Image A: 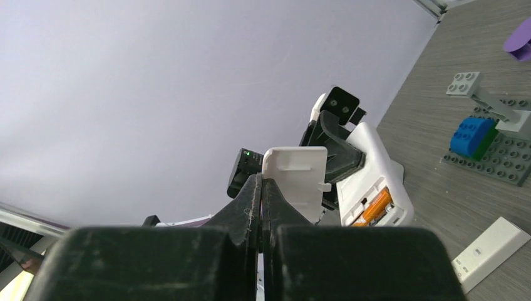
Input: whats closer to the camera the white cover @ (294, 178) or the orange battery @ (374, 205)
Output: I'd say the white cover.
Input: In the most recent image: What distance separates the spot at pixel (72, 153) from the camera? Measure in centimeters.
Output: The spot at pixel (72, 153) sits about 69.6 cm away.
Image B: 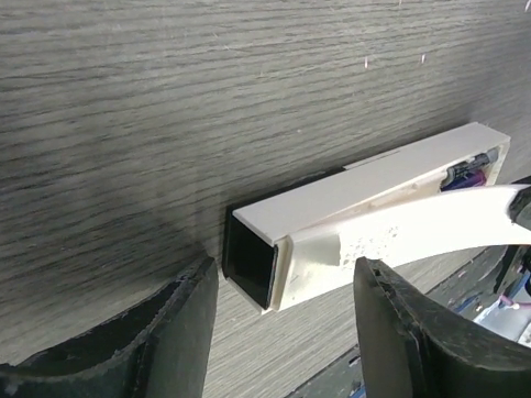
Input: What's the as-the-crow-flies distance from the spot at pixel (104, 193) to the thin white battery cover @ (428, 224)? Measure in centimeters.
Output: roughly 11.3 cm
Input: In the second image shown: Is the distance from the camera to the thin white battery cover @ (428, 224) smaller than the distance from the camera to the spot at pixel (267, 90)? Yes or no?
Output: no
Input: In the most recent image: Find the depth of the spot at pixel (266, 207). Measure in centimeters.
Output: Looks like 14.7 cm.
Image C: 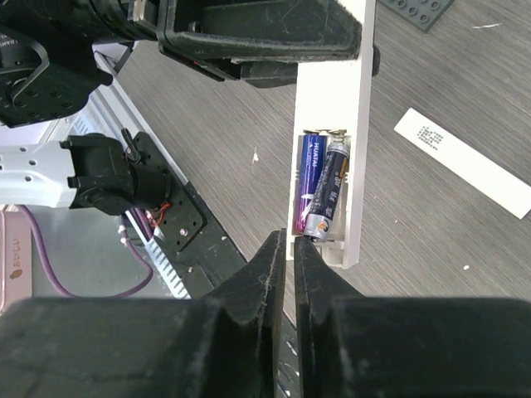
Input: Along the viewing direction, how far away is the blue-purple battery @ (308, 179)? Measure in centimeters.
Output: 15.6 cm, roughly.
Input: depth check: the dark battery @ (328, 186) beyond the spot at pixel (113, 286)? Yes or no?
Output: no
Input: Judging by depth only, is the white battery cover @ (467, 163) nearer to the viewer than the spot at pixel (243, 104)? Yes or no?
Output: yes
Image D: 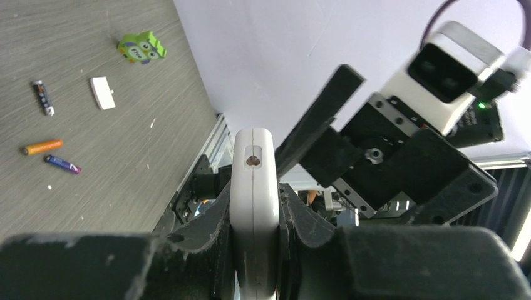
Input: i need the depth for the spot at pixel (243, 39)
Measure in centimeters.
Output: I'd estimate 74.5 cm.
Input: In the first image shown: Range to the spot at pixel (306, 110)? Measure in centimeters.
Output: 76.2 cm.
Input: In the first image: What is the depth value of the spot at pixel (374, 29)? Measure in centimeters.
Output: It's roughly 73.4 cm from the lens.
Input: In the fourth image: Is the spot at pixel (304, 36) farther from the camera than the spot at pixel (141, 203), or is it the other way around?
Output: The spot at pixel (304, 36), by depth.
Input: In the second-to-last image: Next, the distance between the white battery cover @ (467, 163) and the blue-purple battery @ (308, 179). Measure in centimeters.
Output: Somewhere around 25.6 cm.
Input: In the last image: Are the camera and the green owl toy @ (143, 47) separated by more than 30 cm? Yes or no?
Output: yes
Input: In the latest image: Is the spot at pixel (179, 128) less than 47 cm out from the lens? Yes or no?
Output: no
